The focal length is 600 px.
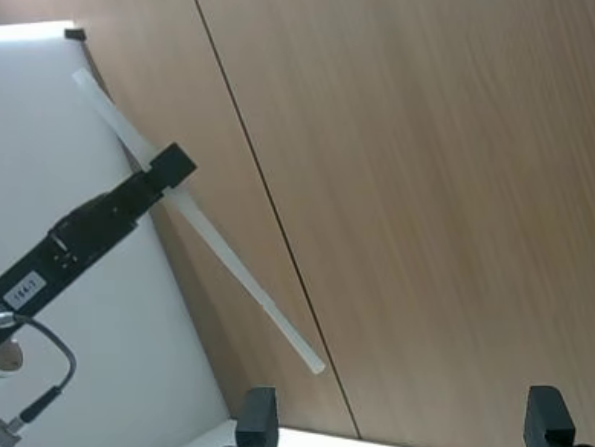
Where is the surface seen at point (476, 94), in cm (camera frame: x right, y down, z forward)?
(13.3, -9.5, 44.3)

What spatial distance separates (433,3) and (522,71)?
0.287ft

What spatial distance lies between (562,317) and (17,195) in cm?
69.7

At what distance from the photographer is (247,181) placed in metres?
0.72

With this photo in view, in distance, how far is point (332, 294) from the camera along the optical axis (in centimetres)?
66.7

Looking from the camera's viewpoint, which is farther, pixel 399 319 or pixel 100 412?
pixel 100 412

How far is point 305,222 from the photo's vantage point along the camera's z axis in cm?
66.1

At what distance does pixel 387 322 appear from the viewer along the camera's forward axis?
0.61 metres

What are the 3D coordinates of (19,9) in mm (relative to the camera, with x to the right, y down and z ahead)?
(-458, -351, 1086)

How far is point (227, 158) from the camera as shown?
0.74 meters

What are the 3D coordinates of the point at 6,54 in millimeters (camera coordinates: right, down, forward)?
(-375, -217, 847)

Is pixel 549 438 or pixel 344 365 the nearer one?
pixel 549 438

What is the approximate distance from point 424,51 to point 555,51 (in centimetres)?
11.0

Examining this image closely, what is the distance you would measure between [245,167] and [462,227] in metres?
0.30

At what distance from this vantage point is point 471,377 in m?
0.54

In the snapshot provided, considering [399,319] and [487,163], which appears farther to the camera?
[399,319]

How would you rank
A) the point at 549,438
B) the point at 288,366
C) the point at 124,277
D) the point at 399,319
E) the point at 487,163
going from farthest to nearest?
the point at 124,277
the point at 288,366
the point at 399,319
the point at 487,163
the point at 549,438

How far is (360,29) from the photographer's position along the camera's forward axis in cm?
51.3

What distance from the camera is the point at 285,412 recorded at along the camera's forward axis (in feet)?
2.79

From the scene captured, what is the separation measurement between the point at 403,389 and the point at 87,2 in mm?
665

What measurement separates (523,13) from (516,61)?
0.03 m

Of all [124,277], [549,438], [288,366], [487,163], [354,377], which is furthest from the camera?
[124,277]

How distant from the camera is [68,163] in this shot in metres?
0.88
